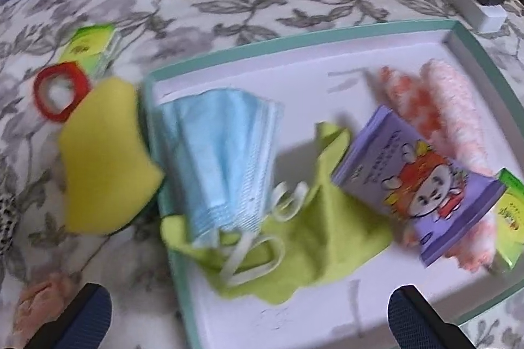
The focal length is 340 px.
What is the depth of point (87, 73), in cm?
26.3
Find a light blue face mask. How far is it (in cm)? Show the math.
Location: (218, 135)
Endpoints: (169, 176), (274, 156)
Span in the image = sqrt((274 - 169)**2 + (176 - 156)**2) = 107 px
Physical span ~ 6.4 cm
Depth = focal length * physical span / span in the image = 340 * 6.4 / 107 = 20.3 cm
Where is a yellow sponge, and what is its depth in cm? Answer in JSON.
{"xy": [111, 176], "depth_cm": 19.0}
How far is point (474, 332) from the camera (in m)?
0.18
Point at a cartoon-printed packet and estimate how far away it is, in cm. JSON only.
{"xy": [390, 169], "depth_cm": 18.9}
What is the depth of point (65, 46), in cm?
30.9
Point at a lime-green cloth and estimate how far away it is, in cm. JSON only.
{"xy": [336, 233], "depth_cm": 19.0}
